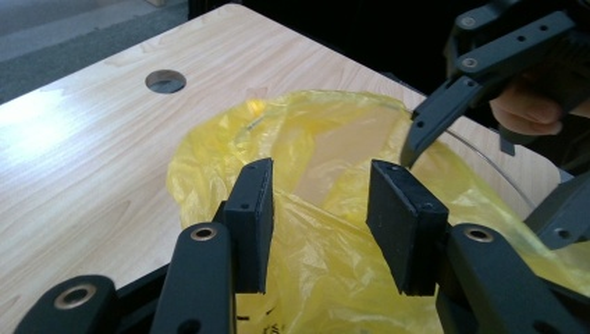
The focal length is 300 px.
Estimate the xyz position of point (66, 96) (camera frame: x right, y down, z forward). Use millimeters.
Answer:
(-259, -80, 339)

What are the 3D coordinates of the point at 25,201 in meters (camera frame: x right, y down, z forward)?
(-0.232, 0.029, 0.258)

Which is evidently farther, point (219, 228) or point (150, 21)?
point (150, 21)

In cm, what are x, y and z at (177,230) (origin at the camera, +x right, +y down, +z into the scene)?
(-10.5, 5.6, 26.9)

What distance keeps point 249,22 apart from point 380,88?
9.78 inches

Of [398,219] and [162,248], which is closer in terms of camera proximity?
[398,219]

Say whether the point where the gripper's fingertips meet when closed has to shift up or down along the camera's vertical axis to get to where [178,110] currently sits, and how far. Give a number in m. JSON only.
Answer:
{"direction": "up", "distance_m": 0.075}

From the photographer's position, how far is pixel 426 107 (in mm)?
118

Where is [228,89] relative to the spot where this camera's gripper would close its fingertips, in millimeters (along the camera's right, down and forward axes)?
(-97, -110, 288)

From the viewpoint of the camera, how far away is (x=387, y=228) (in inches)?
3.49

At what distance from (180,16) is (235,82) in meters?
1.59

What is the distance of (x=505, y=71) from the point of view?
125mm

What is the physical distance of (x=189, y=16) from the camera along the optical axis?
1.48m

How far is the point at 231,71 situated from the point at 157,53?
10.5 centimetres

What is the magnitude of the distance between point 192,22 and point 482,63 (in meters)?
0.47

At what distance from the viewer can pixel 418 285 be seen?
7.6 cm

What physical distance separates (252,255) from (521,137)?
19.0 centimetres

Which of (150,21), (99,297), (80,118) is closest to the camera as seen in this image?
(99,297)

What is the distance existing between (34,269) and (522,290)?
0.30 metres

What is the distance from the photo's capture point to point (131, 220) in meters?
0.27

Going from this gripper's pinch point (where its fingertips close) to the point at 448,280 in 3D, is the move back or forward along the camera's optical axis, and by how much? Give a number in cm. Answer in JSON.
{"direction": "back", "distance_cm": 4.5}

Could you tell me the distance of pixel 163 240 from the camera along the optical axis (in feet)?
0.86

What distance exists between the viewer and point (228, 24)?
0.50 meters

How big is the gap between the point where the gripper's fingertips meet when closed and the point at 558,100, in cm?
13.6

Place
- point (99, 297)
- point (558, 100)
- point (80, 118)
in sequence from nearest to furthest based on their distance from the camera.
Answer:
point (99, 297) → point (558, 100) → point (80, 118)

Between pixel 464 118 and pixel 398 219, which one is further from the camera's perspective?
pixel 464 118

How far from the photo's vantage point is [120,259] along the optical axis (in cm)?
24.4
